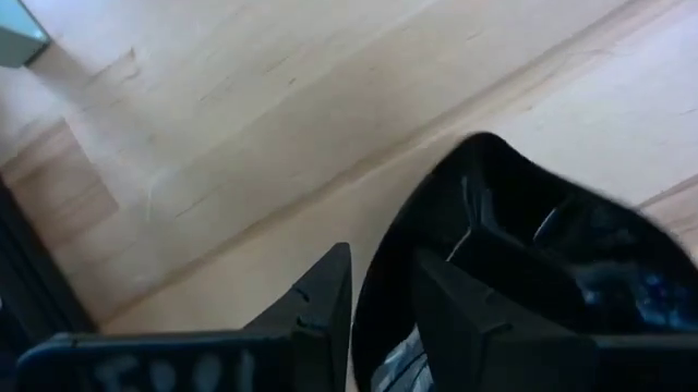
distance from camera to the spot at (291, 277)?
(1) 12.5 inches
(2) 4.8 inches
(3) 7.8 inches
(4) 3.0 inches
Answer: 2
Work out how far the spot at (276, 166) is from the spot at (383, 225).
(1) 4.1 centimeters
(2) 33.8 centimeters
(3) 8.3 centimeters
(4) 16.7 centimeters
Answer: 1
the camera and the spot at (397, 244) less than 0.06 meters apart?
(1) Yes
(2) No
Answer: 2
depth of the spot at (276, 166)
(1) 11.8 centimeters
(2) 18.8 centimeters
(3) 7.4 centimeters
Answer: 1
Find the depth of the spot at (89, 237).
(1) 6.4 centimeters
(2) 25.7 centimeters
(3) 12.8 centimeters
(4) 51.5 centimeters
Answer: 3
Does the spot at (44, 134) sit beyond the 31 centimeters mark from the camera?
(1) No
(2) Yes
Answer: 1
